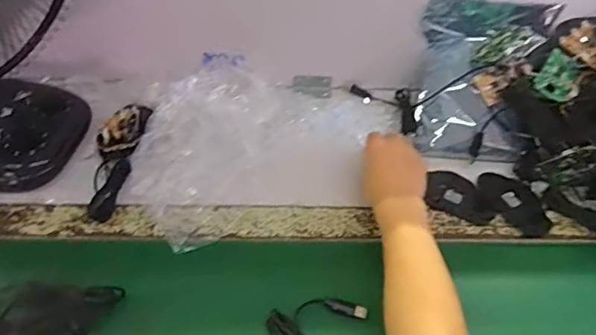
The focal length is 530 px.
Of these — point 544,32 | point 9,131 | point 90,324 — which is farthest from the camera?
point 544,32

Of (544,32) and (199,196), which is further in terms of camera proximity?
(544,32)

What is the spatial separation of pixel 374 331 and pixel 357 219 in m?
0.150

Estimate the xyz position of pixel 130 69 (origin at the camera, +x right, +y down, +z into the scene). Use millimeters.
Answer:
(-253, -147, 804)

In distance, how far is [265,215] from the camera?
2.211ft

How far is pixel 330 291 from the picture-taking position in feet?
1.971

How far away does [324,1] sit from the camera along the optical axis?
2.554 ft

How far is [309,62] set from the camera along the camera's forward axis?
850 mm

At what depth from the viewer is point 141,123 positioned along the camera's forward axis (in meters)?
0.735

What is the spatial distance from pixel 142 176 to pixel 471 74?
46.4 cm

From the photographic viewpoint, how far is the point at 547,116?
0.707m

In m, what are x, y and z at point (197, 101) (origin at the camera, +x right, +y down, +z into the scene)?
(-0.143, -0.094, 0.760)

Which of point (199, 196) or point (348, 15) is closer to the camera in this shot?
point (199, 196)

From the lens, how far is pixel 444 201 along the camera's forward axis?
703 millimetres

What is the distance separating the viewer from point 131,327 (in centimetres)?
55.9

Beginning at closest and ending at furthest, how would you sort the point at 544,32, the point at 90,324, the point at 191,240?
1. the point at 90,324
2. the point at 191,240
3. the point at 544,32

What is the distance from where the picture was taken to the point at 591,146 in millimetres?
676

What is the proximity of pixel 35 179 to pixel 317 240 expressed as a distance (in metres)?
0.376

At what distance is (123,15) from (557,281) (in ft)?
2.097

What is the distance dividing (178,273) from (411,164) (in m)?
0.303

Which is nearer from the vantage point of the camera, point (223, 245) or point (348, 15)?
point (223, 245)

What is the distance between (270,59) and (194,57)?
117 millimetres

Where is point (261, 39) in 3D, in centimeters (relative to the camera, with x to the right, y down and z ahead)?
(-5.4, -19.2, 80.4)
